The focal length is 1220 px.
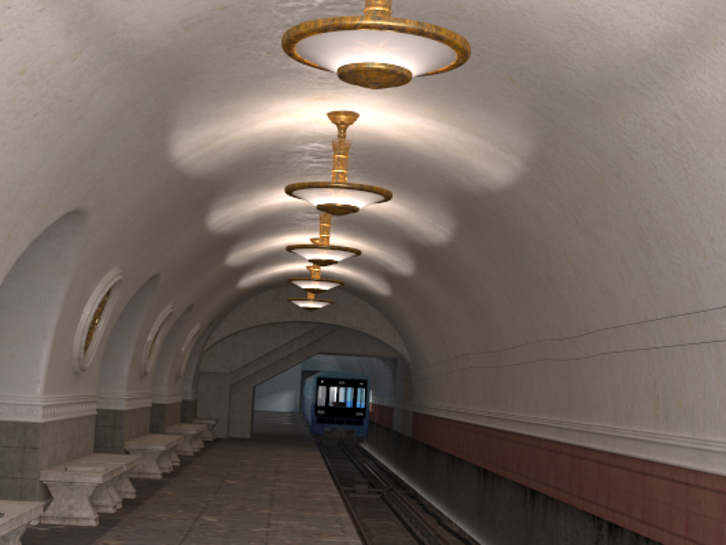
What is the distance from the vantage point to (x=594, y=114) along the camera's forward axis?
868 centimetres

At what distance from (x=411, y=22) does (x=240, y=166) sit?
734 centimetres

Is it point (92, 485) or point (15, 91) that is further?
point (92, 485)

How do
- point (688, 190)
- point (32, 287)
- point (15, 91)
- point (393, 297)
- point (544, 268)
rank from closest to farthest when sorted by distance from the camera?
point (15, 91) → point (688, 190) → point (32, 287) → point (544, 268) → point (393, 297)

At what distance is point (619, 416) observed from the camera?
1177cm

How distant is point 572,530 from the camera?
13823mm

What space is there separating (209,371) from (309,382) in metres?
22.6

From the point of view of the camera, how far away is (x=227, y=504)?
47.4ft

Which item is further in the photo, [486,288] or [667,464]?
[486,288]

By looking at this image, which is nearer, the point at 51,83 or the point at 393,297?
the point at 51,83

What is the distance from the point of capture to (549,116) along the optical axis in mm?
9341

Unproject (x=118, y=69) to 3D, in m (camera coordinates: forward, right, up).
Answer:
(8.02, -1.60, 1.33)

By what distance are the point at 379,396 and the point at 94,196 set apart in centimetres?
3307

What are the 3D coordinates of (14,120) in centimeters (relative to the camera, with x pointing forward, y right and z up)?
(738, -211, 92)

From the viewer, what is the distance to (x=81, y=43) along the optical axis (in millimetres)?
7169

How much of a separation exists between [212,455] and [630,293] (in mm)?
14776

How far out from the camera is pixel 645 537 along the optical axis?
1106 centimetres

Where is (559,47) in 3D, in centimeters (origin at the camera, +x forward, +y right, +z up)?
(798, 128, 146)

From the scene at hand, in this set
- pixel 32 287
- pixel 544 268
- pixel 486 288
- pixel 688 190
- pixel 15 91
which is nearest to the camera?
pixel 15 91

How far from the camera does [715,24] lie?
6391mm

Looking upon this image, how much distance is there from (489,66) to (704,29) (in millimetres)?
2619

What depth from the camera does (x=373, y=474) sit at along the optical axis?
34429mm

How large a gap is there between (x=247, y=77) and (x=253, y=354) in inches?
861
